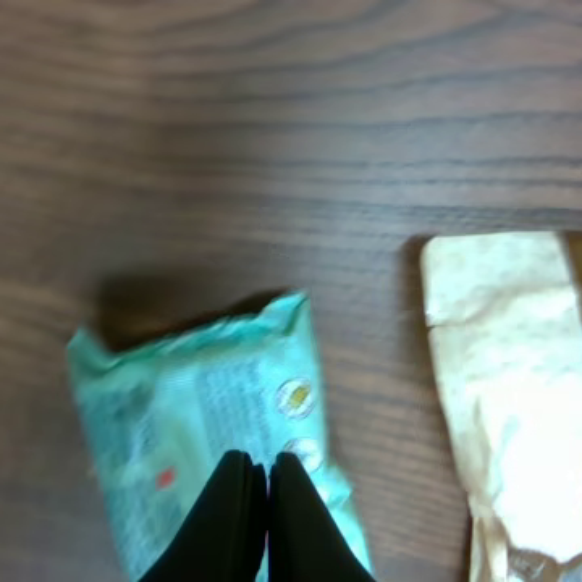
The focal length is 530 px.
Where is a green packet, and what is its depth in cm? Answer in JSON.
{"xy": [214, 390], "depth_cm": 15.1}
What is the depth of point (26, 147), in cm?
17.2
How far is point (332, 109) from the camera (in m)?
0.172
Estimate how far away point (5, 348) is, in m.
0.181
